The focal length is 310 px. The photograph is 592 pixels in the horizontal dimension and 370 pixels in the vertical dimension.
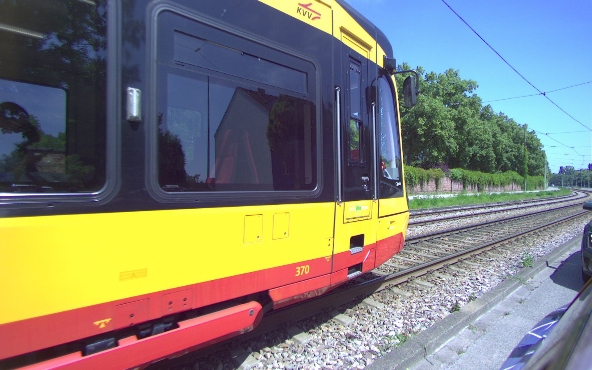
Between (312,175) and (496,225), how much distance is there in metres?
11.4

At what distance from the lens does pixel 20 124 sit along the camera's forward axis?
5.08ft

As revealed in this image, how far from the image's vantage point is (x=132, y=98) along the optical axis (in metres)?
4.21

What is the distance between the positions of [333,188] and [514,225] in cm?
1165

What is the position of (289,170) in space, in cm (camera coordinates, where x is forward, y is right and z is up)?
(285, -3, 10)

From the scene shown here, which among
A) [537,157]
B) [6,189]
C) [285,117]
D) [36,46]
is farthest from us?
[537,157]

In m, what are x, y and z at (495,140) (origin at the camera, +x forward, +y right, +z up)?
(49.63, 32.93, 6.47)

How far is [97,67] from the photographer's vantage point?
171cm

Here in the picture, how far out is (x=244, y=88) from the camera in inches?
94.3

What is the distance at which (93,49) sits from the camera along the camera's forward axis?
1.74m

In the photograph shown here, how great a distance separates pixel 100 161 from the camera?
1.75 metres

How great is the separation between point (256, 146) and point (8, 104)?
7.22 ft

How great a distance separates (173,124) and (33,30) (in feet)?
2.63

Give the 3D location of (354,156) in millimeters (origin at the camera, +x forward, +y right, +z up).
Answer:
(3320, 678, 266)

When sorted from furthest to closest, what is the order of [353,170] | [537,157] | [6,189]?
[537,157], [353,170], [6,189]

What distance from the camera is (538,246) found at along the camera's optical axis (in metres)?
7.27

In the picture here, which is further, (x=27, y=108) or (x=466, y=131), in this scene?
(x=466, y=131)

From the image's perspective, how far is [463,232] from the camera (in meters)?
9.65

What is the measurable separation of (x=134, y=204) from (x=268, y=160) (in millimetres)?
1780

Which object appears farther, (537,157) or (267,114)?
(537,157)

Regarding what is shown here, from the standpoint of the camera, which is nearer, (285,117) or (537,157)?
(285,117)

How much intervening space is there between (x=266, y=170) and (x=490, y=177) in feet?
164

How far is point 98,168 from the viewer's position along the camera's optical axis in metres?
1.70
